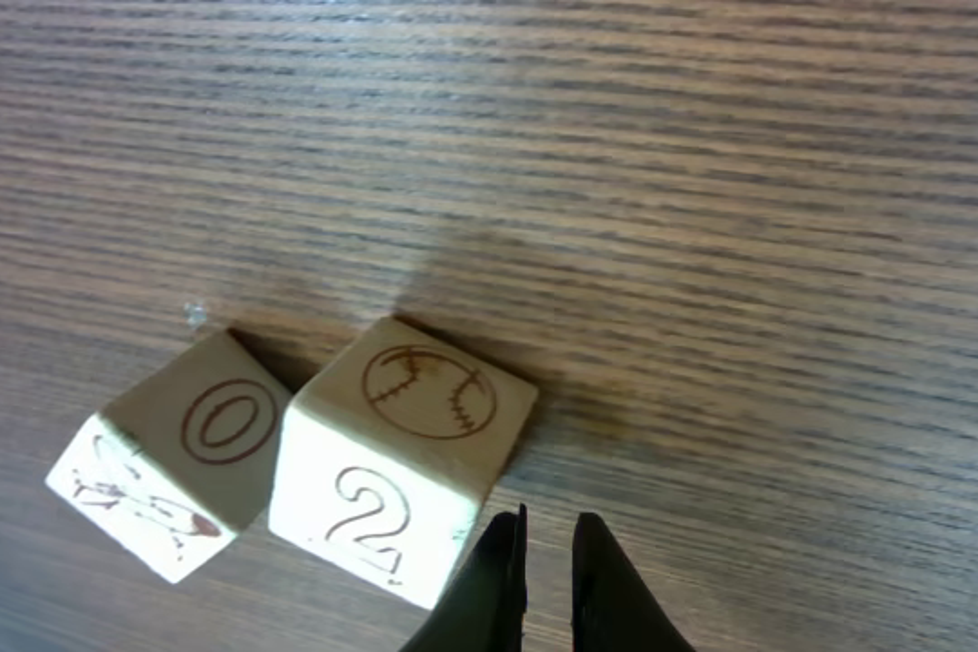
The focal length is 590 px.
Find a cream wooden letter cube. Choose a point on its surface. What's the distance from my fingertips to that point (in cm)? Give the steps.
Where the fingertips would meet: pixel (547, 540), depth ~ 9.5 cm
Cream wooden letter cube: pixel (402, 419), depth ~ 8.6 cm
Forward = object depth - fingertip depth = 8.6 - 9.5 = -0.9 cm
Right of the fingertips ~ -2.1 cm
Down from the fingertips ~ -2.1 cm
Total distance = sqrt(forward**2 + right**2 + down**2) = sqrt((-0.9)**2 + (-2.1)**2 + (-2.1)**2) = 3.1 cm
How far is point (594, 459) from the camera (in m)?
0.108
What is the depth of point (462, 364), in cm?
10.0
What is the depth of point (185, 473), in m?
0.095
